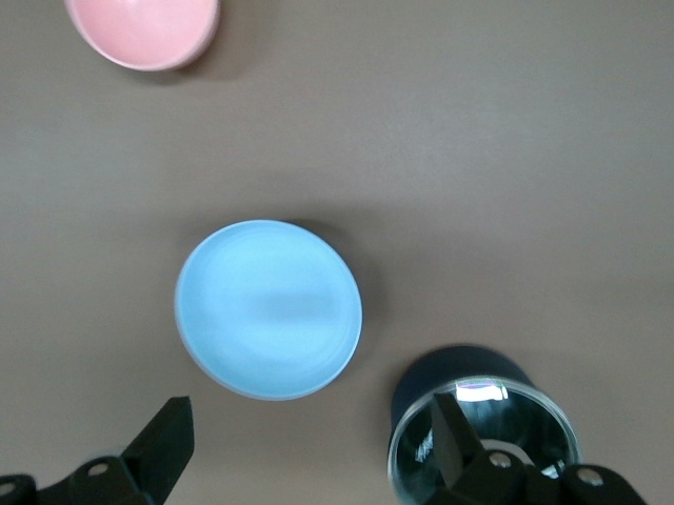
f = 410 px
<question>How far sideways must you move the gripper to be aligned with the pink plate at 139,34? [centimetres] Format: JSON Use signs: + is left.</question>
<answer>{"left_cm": 18.4}</answer>
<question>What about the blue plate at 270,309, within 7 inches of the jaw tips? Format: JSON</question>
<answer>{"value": false}</answer>
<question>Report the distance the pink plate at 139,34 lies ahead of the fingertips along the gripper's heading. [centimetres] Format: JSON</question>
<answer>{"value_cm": 26.7}</answer>
